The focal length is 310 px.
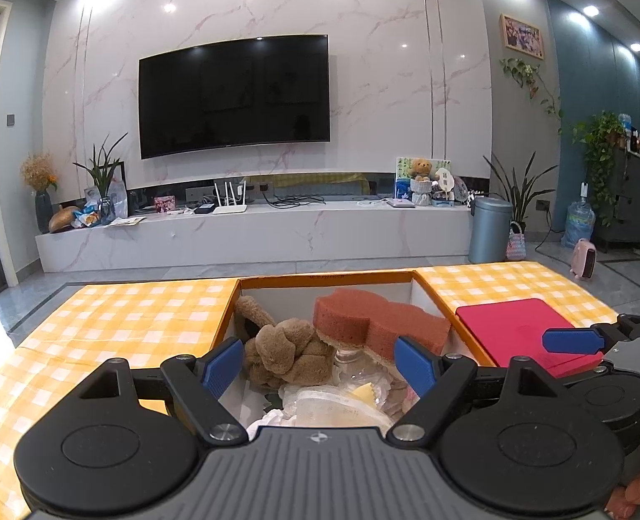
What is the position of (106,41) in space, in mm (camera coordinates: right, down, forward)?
(-1470, -1525, 1364)

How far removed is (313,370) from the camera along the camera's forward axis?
25.3cm

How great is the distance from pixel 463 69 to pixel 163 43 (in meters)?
1.936

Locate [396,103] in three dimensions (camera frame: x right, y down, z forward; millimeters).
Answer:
(463, -952, 1700)

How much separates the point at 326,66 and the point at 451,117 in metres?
0.852

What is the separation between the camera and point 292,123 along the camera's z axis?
1630mm

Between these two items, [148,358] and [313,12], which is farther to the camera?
[313,12]

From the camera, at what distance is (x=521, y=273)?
61.1 centimetres

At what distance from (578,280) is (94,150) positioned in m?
3.158

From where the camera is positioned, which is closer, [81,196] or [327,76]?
[327,76]

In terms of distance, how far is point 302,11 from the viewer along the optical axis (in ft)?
4.764

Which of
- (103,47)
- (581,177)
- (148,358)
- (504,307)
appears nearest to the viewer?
(504,307)

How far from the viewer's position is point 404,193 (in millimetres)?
1873

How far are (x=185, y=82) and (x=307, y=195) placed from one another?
1038mm

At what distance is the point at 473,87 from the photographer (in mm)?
1664

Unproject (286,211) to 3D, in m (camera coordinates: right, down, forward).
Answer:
(-0.181, -0.263, 1.666)

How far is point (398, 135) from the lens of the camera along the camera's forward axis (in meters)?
1.772

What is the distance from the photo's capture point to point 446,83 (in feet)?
5.431

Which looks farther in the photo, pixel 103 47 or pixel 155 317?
pixel 103 47

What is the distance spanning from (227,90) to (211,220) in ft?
2.471

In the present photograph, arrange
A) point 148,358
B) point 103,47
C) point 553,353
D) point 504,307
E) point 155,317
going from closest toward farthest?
point 553,353 → point 504,307 → point 148,358 → point 155,317 → point 103,47

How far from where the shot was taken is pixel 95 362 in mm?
351

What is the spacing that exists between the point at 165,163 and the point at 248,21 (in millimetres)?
1041
